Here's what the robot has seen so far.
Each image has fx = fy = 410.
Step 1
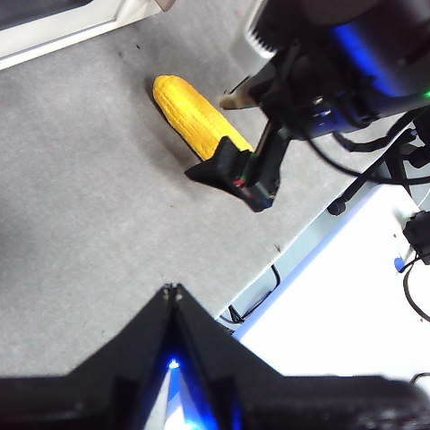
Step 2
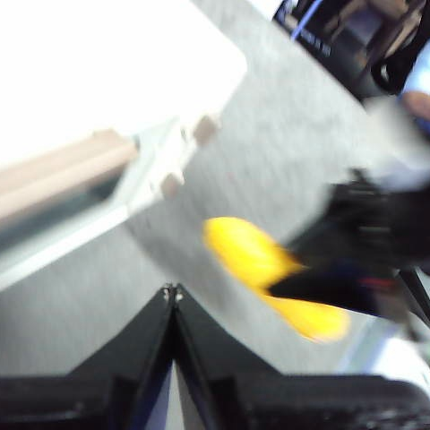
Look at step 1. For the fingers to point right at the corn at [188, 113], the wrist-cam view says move up.
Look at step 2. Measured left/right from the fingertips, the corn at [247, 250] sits 5.5 cm to the right.
